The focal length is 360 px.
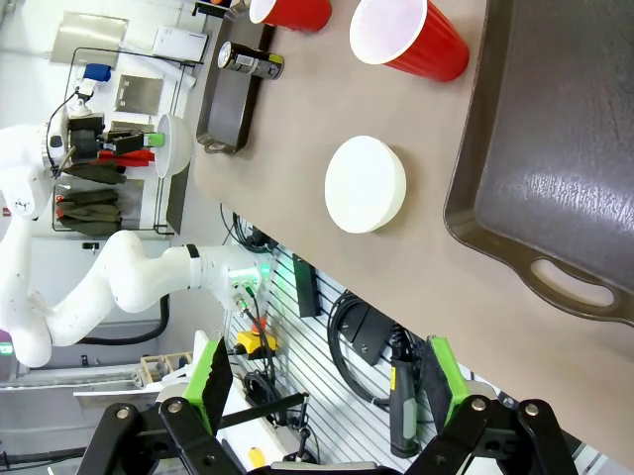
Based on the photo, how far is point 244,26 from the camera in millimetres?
760

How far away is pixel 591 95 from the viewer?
0.760ft

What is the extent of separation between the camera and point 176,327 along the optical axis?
11.354 ft

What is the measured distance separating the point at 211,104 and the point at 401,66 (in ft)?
2.33

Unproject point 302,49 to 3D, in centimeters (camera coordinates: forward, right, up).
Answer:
(57.4, -2.7, 34.7)

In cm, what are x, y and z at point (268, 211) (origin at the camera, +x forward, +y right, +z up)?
(65.5, -9.0, 6.3)

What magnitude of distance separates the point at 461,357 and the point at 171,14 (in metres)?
3.09

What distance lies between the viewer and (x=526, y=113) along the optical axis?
0.29 m

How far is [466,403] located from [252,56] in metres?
0.64

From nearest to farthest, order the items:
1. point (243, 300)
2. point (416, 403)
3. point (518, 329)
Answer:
point (518, 329) < point (416, 403) < point (243, 300)

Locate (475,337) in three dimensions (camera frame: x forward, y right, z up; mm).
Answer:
(339, 163, -96)

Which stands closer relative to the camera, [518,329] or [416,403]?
[518,329]

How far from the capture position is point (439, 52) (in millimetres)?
297

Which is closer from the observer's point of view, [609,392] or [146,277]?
[609,392]

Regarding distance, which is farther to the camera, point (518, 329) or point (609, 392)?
point (518, 329)

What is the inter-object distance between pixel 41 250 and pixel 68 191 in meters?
0.66

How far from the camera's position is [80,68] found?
214.4cm

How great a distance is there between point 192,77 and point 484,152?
3027 millimetres

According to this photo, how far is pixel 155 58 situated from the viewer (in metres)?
2.47

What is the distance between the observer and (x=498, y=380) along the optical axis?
1.033 ft

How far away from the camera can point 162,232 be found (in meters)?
3.61

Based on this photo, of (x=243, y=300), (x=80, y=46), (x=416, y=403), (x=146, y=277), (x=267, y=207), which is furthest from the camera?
(x=80, y=46)
